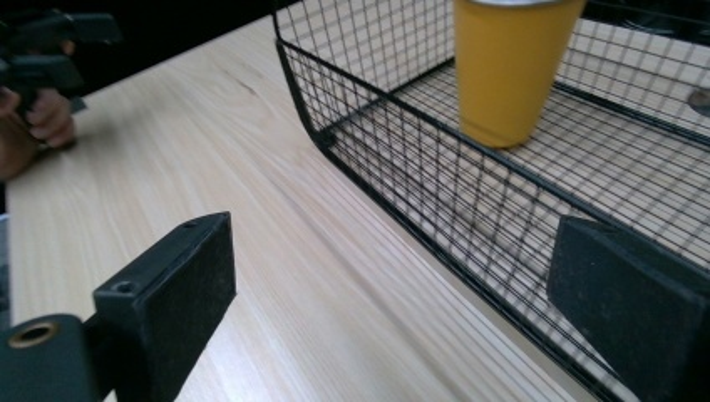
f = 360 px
Say how far the cup at column 511, row 71 is from the spot at pixel column 191, row 166. Measure in centimeters. Round it. Just the number.
=> 28
Length of the straight line joining the spot at pixel column 166, row 213 and the spot at pixel column 707, row 263? Measure in centimeters. Round it. Just the number.
=> 37
How far away does the cup at column 511, row 71 sit from the point where this was shot? Measure in centimeters. Round it. Just the number.
=> 22
Which of these is closer to the viewer: the spot at pixel column 166, row 213 or the spot at pixel column 352, row 386?
=> spot at pixel column 352, row 386
Calculate the distance from the spot at pixel column 352, row 386 to the spot at pixel column 47, row 158. Measure in centimeters. Round it. Just the number.
=> 42
Camera-to-spot at pixel column 188, row 290 range? Measure in centimeters. Round it. Just the number.
=> 7
Guess how far the spot at pixel column 191, row 166 is from the lens. Measure in centimeters. Round it. Just the number.
=> 34
Quick one: the spot at pixel column 47, row 158 or the spot at pixel column 707, row 263, which is farther out from the camera?
=> spot at pixel column 47, row 158
